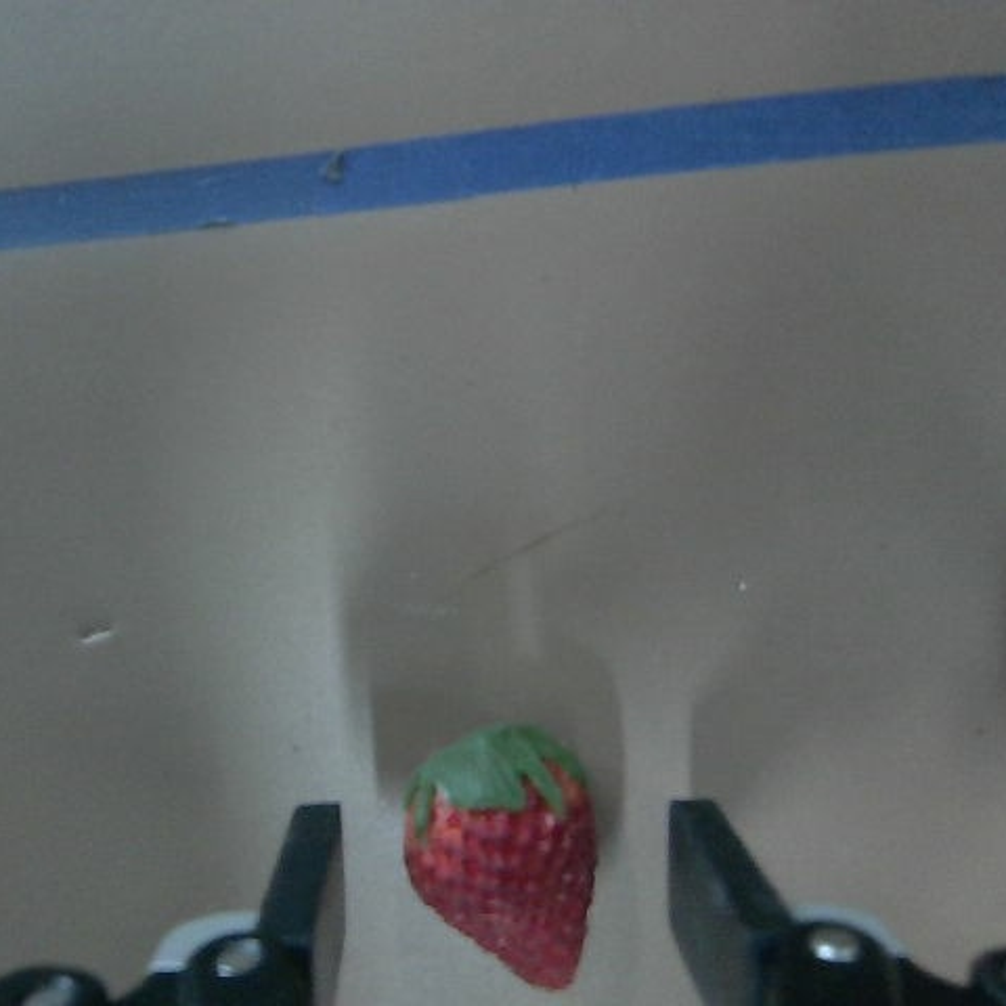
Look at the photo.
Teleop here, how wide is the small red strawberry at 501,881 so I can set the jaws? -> 3.1 centimeters
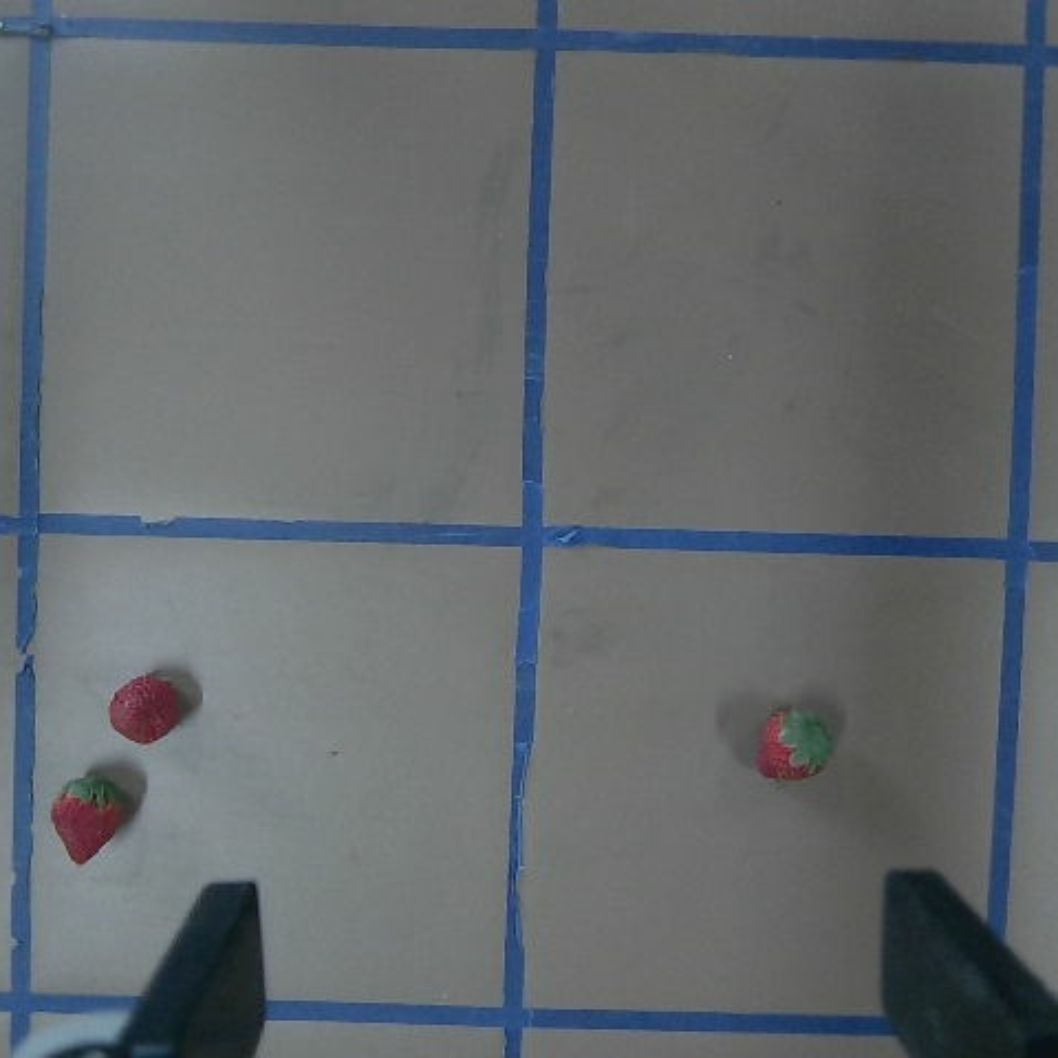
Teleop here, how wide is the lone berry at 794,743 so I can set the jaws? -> 3.5 centimeters
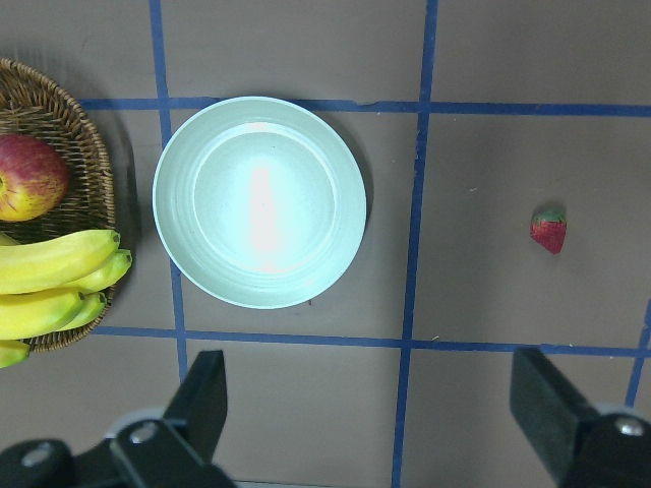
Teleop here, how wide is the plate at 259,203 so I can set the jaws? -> 19.6 centimeters
